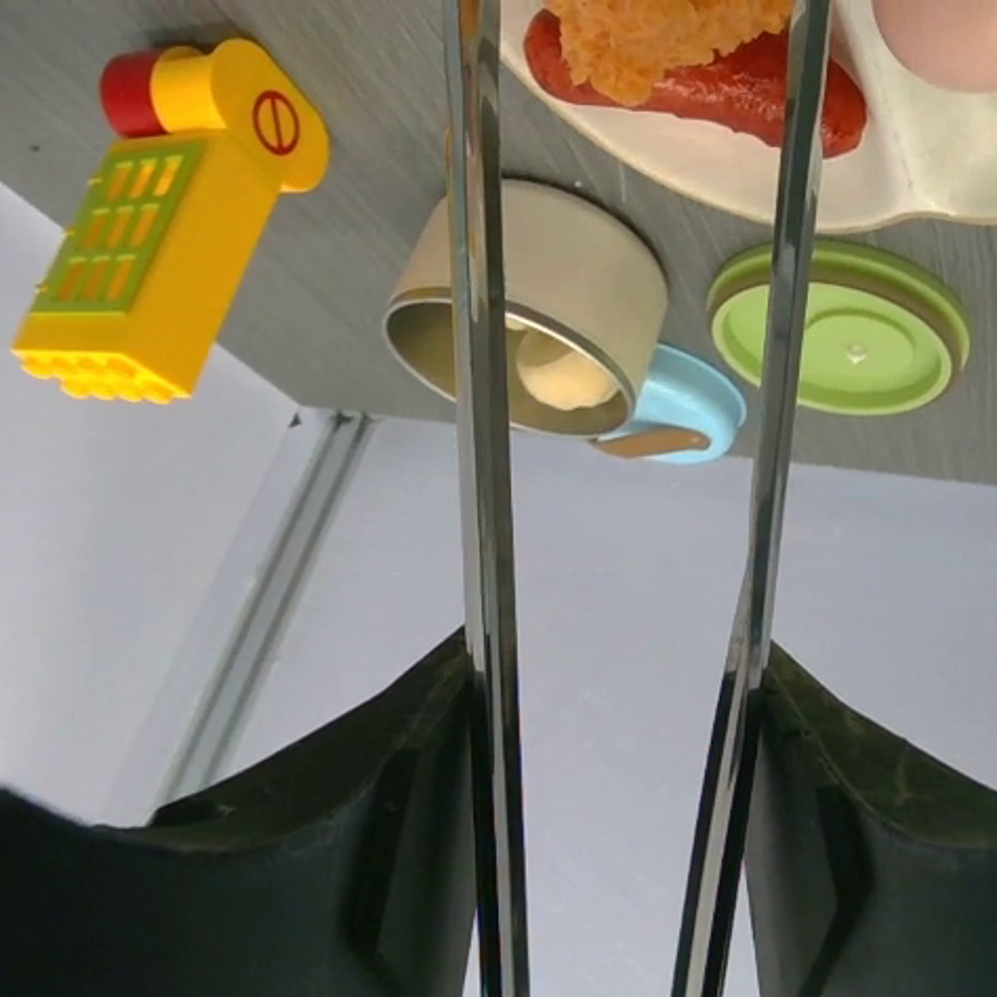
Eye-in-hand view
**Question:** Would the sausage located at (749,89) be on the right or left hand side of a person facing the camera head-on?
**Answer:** left

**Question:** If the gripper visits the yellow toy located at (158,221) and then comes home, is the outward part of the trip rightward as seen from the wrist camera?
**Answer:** no

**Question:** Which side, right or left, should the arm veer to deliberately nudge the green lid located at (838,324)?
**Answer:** right

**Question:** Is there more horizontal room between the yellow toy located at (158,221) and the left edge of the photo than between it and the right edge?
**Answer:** no

